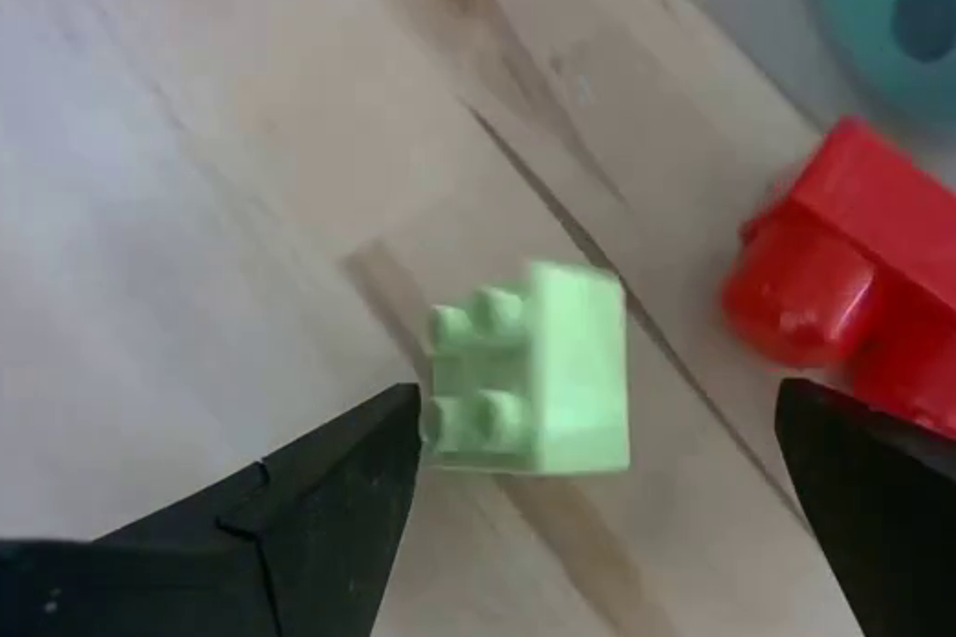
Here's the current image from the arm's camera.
> After a quarter turn clockwise, is the red two-stud block at (887, 286) below or above the pale green block at (526, 414)?
below
> To approach the pale green block at (526, 414) from the side facing the red two-stud block at (887, 286), do I come in from the left or right, in the camera view?
right
> Scrolling through this picture from its lower end, which of the red two-stud block at (887, 286) or the pale green block at (526, 414) do you come across first?
the pale green block
